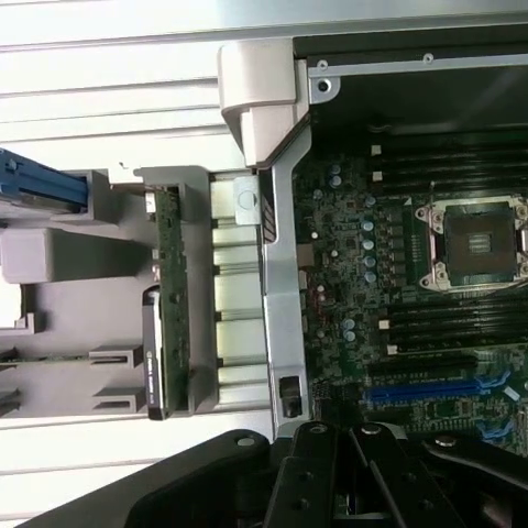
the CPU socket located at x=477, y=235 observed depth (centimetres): 35.3
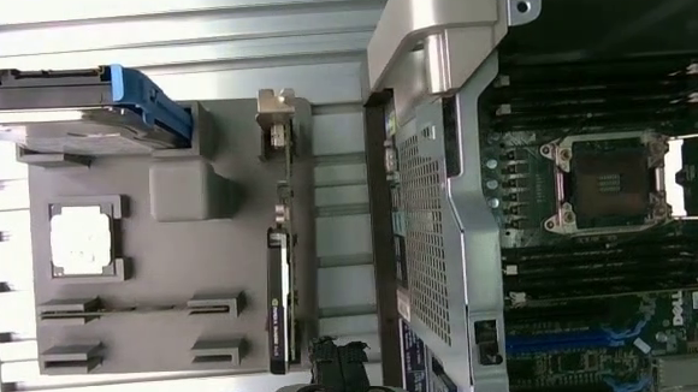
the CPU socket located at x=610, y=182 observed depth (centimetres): 35.4
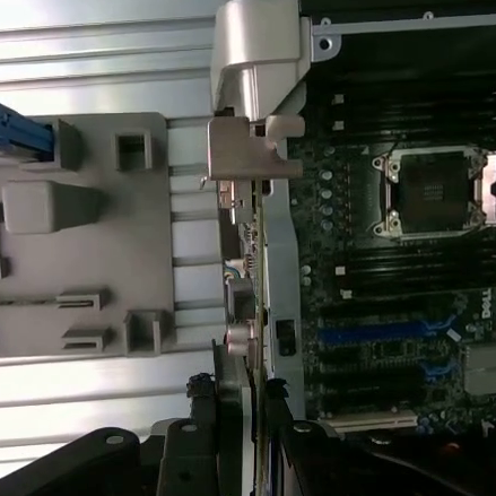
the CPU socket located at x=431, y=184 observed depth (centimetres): 37.1
